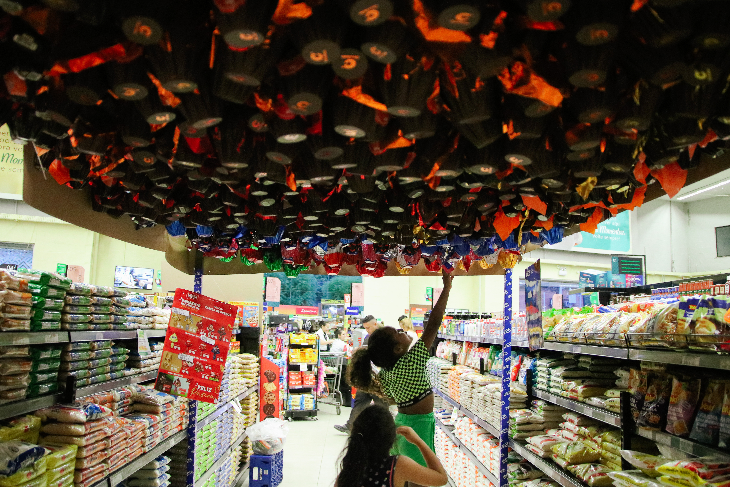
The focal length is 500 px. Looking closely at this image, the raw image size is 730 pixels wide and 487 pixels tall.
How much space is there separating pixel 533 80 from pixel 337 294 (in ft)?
88.4

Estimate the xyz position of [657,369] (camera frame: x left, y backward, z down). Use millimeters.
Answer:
(-1373, -2332, 593)

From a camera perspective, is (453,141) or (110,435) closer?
(453,141)

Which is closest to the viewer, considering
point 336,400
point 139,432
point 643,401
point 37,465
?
point 37,465

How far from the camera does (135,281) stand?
1545 centimetres

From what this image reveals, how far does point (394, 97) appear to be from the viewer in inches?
41.4

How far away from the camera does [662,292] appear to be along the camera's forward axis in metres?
4.83

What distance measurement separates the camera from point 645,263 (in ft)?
39.1

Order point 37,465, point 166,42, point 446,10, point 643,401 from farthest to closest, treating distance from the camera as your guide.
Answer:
point 643,401
point 37,465
point 166,42
point 446,10

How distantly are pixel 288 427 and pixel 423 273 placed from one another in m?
3.13

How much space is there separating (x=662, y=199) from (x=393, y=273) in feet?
61.6

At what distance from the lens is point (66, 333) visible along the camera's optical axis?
7.85ft

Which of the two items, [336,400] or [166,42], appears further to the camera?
[336,400]

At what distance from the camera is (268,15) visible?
2.93 feet

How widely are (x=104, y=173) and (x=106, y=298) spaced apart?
1411mm

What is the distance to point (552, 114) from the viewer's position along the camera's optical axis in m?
1.22

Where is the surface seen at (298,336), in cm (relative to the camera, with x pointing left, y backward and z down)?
(142, -1059, 199)

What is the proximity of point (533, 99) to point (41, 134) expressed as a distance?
4.12ft

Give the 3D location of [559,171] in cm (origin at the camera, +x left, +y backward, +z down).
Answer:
(-55, -140, -20)

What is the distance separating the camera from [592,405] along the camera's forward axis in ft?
9.03

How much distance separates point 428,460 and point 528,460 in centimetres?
105

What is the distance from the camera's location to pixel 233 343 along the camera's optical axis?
5715 mm
